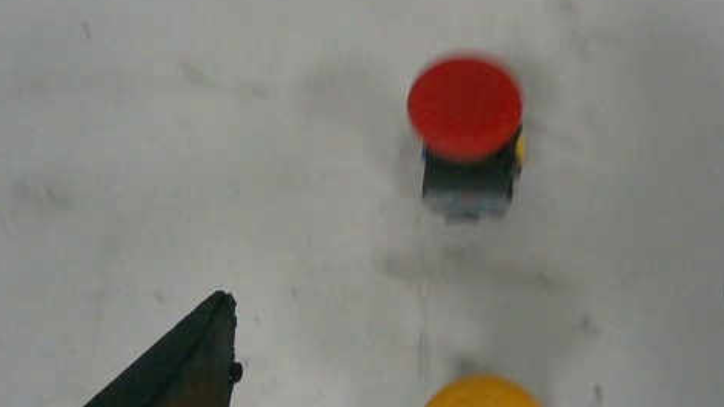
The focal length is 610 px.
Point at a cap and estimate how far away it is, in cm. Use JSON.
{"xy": [464, 102], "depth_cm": 20.2}
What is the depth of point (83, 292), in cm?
27.0
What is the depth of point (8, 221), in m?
0.29
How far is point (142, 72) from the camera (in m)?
0.32
